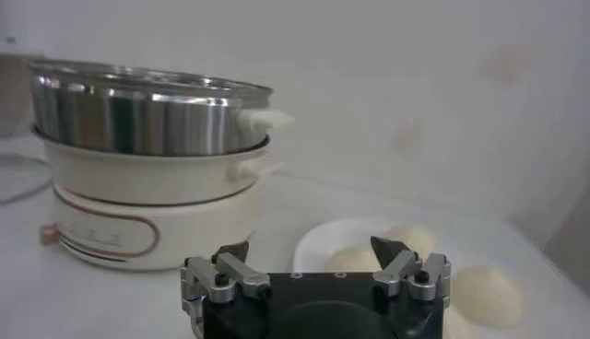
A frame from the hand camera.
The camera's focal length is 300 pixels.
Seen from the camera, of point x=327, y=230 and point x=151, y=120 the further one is point x=327, y=230.
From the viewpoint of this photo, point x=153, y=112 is 10.5 inches away.
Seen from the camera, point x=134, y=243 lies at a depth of 12.2 inches.
